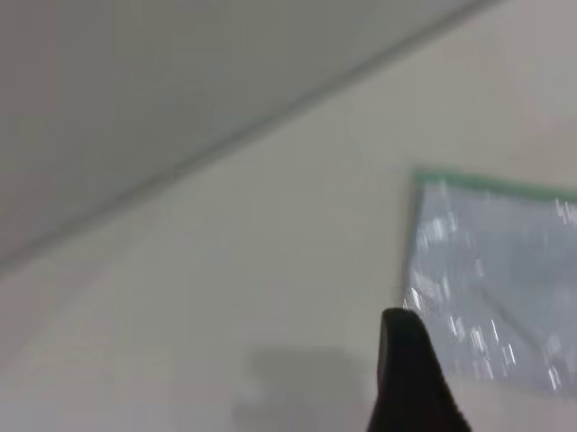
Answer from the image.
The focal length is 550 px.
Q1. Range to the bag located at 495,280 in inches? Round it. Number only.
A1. 25

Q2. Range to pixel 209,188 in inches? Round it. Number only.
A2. 26

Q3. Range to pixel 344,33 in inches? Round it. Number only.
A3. 23

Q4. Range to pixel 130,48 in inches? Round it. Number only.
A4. 17

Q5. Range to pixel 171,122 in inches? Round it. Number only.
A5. 22

